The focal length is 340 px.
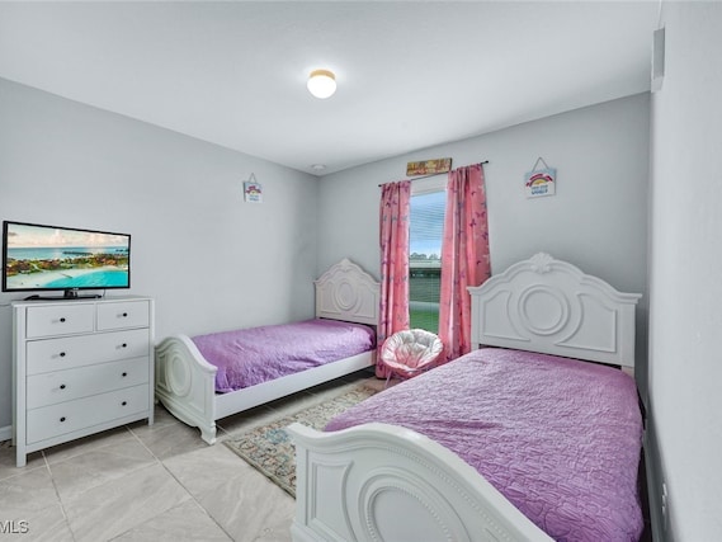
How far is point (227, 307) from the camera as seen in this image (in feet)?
11.9

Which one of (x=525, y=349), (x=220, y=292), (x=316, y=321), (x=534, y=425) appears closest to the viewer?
(x=534, y=425)

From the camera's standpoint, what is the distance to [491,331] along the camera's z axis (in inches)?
117

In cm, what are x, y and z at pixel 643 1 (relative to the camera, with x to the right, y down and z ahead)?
(133, -127, 168)

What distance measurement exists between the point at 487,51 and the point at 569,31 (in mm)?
399

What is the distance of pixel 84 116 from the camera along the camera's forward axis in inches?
103

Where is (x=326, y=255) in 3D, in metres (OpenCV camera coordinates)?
(-0.46, -0.20, 4.55)

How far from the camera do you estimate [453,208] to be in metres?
3.39

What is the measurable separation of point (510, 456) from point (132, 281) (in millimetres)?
3048

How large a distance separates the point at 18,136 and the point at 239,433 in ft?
8.68

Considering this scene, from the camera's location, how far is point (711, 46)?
2.23 ft

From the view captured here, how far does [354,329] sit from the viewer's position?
3.78m

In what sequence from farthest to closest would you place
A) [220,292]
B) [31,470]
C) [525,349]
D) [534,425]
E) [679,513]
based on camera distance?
[220,292] > [525,349] > [31,470] > [534,425] > [679,513]

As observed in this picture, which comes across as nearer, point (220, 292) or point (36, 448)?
point (36, 448)

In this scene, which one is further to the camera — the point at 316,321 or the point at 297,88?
the point at 316,321

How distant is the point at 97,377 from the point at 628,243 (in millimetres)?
3899

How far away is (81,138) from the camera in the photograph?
2.61 metres

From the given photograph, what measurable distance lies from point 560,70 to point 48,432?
3988 millimetres

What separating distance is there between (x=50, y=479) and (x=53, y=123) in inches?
95.6

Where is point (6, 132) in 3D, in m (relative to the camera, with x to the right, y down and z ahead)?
(-2.46, -0.96, 2.28)

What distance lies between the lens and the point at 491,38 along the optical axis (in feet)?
6.32

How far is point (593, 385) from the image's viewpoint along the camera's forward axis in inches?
80.7

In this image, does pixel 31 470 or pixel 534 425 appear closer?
pixel 534 425
